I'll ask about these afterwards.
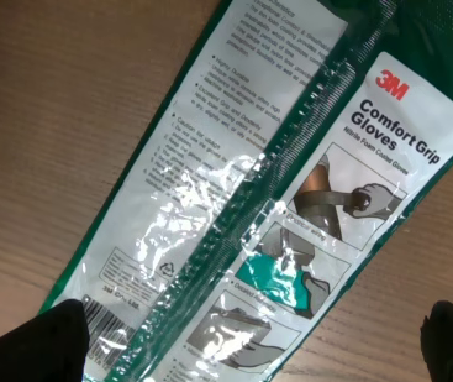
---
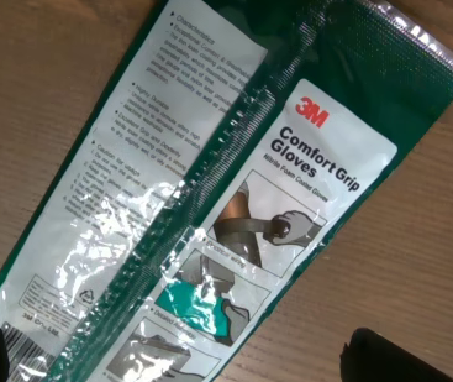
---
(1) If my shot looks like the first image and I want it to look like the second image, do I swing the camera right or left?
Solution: right
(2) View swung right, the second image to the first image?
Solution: no
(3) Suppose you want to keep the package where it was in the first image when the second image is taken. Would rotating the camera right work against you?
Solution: yes
